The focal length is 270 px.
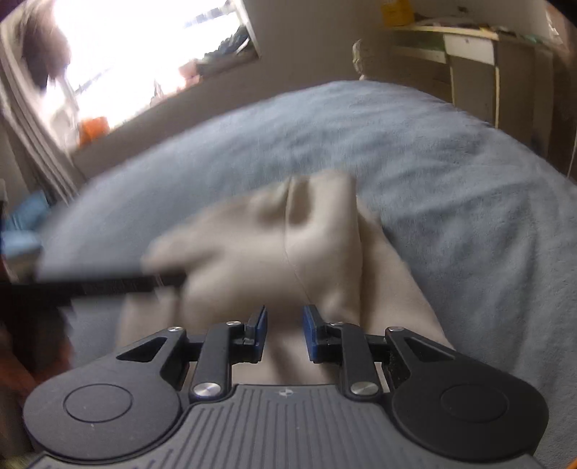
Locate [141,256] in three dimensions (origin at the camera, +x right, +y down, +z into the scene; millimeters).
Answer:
(-207, 11, 338)

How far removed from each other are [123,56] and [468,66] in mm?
2347

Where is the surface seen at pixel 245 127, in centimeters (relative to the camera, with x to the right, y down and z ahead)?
(-10.5, -29.7, 60.3)

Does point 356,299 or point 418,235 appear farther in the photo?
point 418,235

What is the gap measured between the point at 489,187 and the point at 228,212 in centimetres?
29.2

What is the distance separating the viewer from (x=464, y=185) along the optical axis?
0.252m

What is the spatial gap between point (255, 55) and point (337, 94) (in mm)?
977

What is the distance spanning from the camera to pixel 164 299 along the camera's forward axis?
0.190 metres

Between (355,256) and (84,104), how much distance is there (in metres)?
2.673

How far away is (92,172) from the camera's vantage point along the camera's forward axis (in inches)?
55.11

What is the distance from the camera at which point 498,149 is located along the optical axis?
11.46 inches

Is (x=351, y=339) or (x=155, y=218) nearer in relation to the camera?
(x=351, y=339)

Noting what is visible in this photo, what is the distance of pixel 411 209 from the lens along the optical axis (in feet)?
0.820

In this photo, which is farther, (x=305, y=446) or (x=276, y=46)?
(x=276, y=46)

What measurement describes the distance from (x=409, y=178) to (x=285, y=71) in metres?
1.280

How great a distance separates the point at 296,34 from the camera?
107.5 cm

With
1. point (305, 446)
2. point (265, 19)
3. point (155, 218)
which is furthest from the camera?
point (265, 19)

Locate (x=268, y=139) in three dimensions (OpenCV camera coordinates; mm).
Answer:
(-39, -215, 494)

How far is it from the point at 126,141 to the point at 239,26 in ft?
3.728

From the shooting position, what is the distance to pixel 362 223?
197 millimetres

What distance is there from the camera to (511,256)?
0.568 feet

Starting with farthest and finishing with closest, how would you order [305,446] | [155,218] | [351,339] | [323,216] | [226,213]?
[155,218] > [226,213] > [323,216] > [351,339] > [305,446]

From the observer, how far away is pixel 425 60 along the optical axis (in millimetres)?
1012
